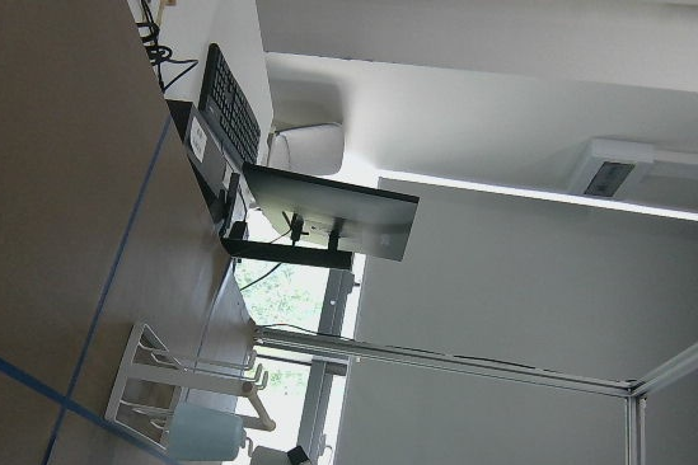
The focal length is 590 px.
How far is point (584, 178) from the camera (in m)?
2.513
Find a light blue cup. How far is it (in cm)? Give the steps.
Location: (205, 435)
Edge pixels: (170, 427), (241, 446)
Apparent size = sqrt((241 - 170)^2 + (446 - 427)^2) = 73 px
True size: about 9.5 cm
Distance = focal length * true size / apparent size = 590 * 9.5 / 73 = 76.8 cm
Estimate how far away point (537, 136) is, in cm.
245.0
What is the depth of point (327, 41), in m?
2.292
